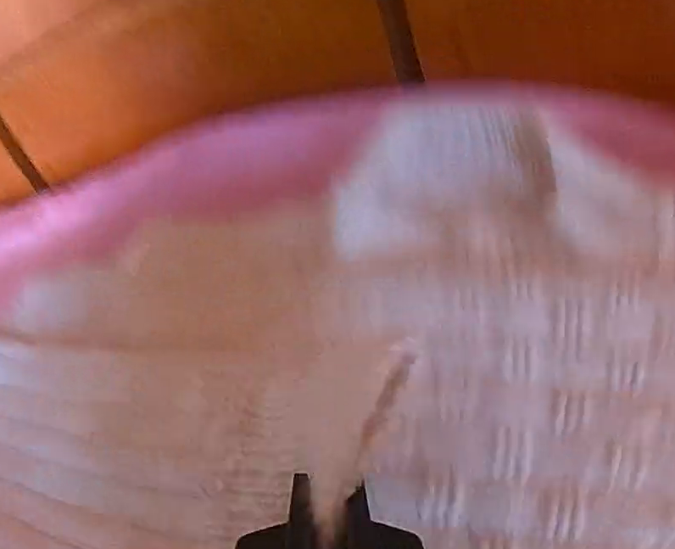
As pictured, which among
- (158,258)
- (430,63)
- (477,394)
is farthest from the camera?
(430,63)

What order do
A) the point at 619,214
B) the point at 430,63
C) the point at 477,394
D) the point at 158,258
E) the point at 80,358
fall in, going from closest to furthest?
the point at 477,394, the point at 619,214, the point at 80,358, the point at 158,258, the point at 430,63

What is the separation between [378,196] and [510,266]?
2.84 inches

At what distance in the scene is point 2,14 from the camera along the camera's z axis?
1.097 ft

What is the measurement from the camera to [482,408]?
143 millimetres

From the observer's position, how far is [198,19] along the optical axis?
0.337 m

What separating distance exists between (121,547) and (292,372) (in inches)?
3.27

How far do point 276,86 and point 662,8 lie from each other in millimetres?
280

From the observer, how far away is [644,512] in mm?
108

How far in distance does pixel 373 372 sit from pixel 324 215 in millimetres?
92

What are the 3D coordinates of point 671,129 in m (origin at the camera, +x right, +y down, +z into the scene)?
(0.204, -0.098, 0.265)

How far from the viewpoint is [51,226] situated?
0.377 meters

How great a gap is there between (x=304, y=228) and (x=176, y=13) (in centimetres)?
22.7

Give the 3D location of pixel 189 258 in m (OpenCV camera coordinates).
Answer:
(-0.068, -0.009, 0.234)

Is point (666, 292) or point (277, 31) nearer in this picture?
point (666, 292)

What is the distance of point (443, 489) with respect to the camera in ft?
0.426

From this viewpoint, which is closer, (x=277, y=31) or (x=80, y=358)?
(x=80, y=358)

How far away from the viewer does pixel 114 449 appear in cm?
16.8

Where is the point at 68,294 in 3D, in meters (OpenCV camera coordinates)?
(-0.139, 0.007, 0.245)

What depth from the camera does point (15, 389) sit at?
0.205 metres

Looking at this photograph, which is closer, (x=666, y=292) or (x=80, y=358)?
(x=666, y=292)

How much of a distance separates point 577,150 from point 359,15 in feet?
0.640

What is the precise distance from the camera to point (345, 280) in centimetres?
19.6
